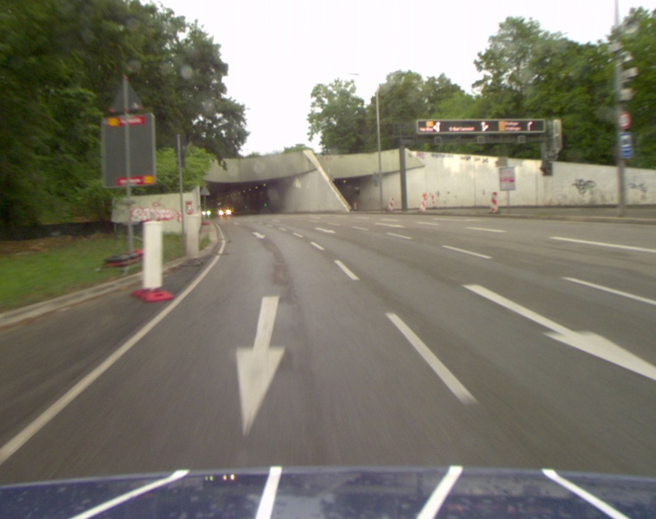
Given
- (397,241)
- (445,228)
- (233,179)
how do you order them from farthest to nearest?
(233,179)
(445,228)
(397,241)

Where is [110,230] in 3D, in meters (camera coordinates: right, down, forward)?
(-9.22, -1.21, 21.46)

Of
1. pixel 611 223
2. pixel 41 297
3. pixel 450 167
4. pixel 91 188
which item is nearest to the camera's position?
pixel 41 297

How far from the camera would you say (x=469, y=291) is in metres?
8.52

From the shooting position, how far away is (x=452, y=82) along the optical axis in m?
79.6

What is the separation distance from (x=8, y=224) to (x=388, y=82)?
62.8 m

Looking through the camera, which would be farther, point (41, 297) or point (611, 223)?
point (611, 223)

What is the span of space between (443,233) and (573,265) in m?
8.31

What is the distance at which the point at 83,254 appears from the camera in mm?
16070

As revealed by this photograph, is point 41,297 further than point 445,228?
No

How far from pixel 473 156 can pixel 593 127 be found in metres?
11.9

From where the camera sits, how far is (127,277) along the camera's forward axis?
417 inches

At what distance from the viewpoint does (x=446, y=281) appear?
30.8 ft

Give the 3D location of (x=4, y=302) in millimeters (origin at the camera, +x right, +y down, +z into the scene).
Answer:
(-4758, 631, 7449)

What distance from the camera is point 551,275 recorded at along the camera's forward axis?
9555 millimetres

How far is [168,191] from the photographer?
23373 millimetres

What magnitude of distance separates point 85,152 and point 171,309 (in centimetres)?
2098

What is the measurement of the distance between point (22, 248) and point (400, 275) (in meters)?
13.4

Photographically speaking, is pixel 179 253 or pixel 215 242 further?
pixel 215 242

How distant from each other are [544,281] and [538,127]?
36497 millimetres

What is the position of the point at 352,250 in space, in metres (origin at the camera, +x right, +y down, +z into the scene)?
(0.56, -0.29, 14.70)

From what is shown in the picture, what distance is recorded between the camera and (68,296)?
27.8 ft

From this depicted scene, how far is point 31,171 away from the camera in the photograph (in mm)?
18822
